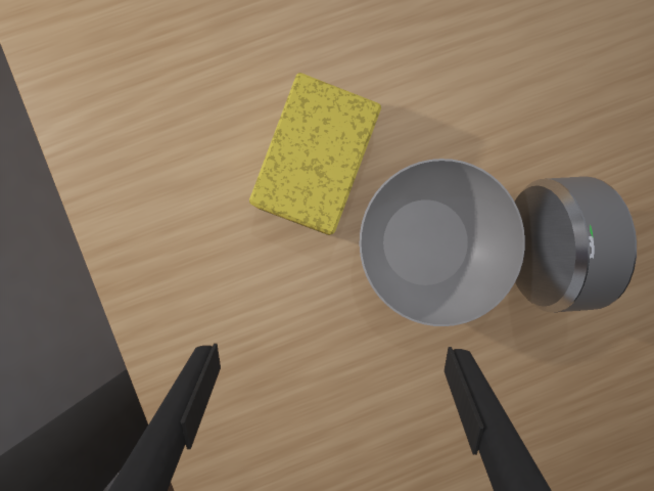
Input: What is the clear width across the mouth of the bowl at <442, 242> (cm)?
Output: 10.5 centimeters.
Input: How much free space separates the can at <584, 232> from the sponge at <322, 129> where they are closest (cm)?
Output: 10.8 centimeters.
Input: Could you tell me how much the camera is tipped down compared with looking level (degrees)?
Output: 88 deg.
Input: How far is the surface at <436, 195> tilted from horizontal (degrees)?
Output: 47 deg.
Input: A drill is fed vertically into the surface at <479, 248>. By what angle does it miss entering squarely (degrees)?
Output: 50 deg.
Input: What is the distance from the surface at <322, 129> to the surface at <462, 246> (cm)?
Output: 13.3 centimeters.
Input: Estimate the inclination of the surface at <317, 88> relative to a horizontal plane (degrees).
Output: 1 deg.
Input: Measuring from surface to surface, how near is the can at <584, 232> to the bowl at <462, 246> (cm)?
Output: 0.6 centimeters.
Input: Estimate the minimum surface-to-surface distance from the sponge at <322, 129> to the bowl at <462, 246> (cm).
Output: 1.4 centimeters.
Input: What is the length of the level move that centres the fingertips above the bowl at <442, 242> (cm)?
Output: 8.4 centimeters.
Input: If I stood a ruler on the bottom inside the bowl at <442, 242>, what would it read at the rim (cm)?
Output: 3.8 centimeters.
